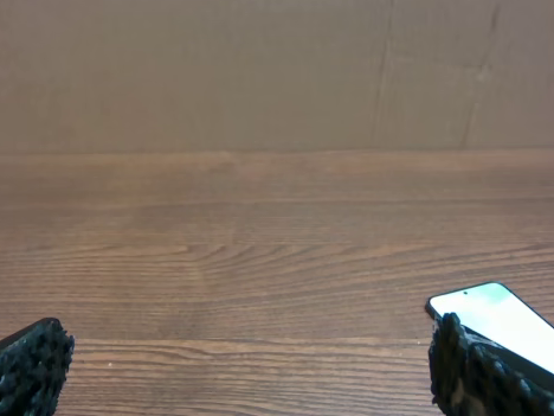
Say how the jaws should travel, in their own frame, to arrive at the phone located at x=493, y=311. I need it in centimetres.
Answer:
19.0 cm right, 13.9 cm down, 16.6 cm forward
